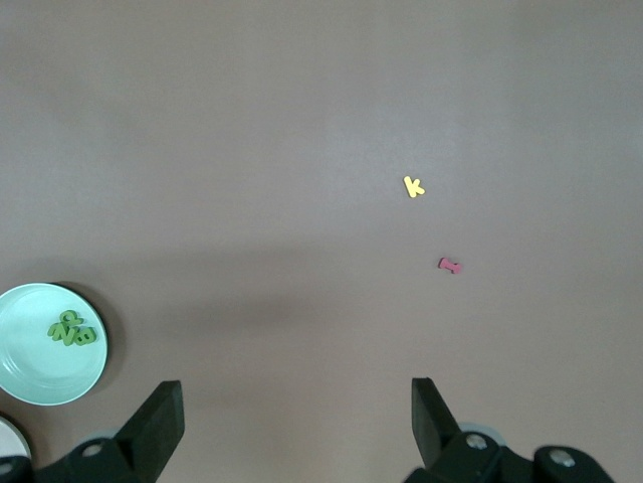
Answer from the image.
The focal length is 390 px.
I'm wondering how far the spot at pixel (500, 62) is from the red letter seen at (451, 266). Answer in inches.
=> roughly 12.3 in
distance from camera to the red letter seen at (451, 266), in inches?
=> Estimated at 23.9 in.
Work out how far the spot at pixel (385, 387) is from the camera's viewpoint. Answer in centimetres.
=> Close to 63.6 cm.
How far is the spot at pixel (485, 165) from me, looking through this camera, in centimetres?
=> Its depth is about 59.2 cm.
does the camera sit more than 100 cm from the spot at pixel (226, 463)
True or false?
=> False.
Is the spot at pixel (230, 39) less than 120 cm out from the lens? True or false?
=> True.
